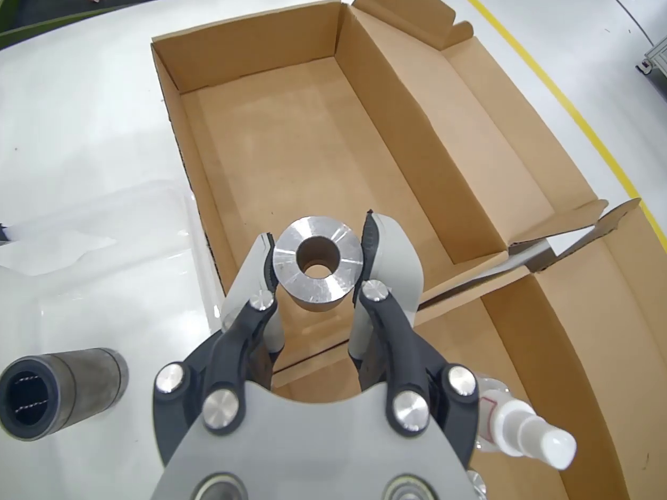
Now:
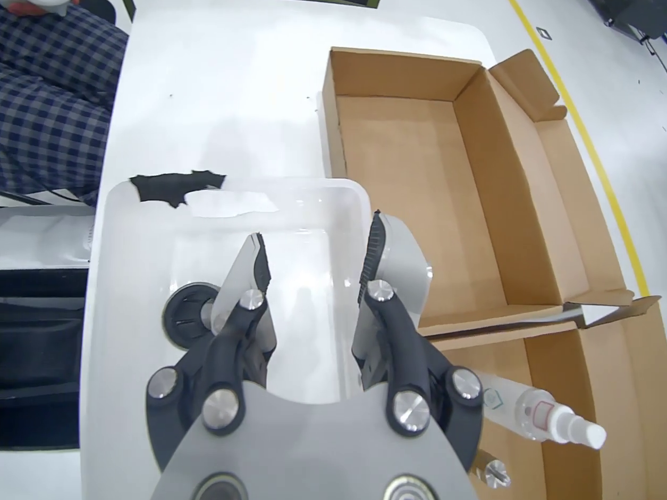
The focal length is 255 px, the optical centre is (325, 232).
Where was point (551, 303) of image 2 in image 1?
[495, 250]
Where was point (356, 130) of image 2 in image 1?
[225, 121]
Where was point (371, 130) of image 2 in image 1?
[244, 115]
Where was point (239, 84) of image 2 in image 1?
[84, 113]
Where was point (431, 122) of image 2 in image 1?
[314, 85]
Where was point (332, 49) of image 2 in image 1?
[153, 41]
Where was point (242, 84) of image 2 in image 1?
[87, 112]
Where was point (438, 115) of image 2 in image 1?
[320, 75]
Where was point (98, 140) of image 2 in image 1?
out of view
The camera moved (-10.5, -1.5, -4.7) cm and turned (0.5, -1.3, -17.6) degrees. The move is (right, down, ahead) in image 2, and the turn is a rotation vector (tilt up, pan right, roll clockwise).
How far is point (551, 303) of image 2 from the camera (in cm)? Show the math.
Match in image 1: (495, 250)
Lens distortion: too large to triangulate
Depth by eye ≈ 25.0 cm
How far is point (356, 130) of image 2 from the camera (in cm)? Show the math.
Match in image 1: (225, 121)
Lens distortion: small
Corrected for the turn = (225, 121) rotated by (-0.5, 1.3, 17.6) degrees = (269, 101)
Shift in x = 269 - 356 = -87 px
Pixels from centre = 269 - 325 = -56 px
Depth = (focal length · move right - pixels from centre · move ahead) / shift = (255 · (-10.5) - (-56) · (-4.7)) / (-87) = (-2677.5 - 263.2) / (-87) = -2940.7 / (-87) = 33.8 cm
